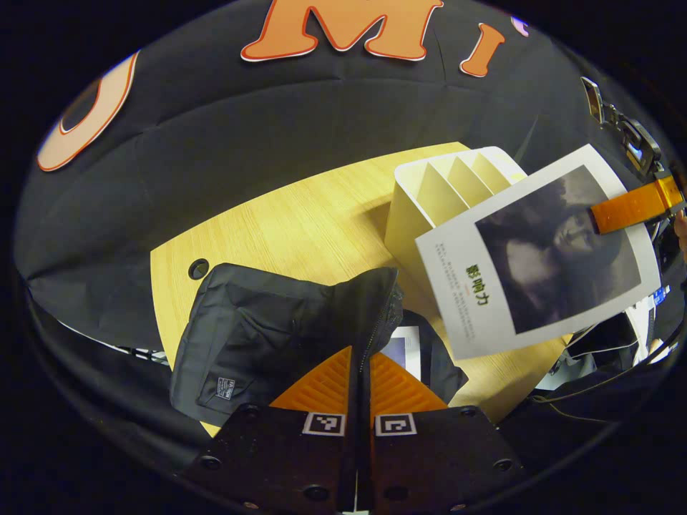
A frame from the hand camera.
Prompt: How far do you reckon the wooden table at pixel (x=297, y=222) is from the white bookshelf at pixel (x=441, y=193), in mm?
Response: I'd say 316 millimeters.

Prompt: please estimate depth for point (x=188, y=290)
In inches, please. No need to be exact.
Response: Roughly 16 inches.

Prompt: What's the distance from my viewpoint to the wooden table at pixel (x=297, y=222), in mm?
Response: The wooden table at pixel (x=297, y=222) sits about 512 millimeters away.

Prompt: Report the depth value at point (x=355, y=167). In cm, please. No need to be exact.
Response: Close to 62 centimeters.

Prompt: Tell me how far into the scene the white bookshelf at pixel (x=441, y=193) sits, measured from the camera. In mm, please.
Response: Maybe 370 millimeters.

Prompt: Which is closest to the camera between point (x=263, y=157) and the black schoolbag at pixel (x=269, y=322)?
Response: It looks like the black schoolbag at pixel (x=269, y=322) is nearer.

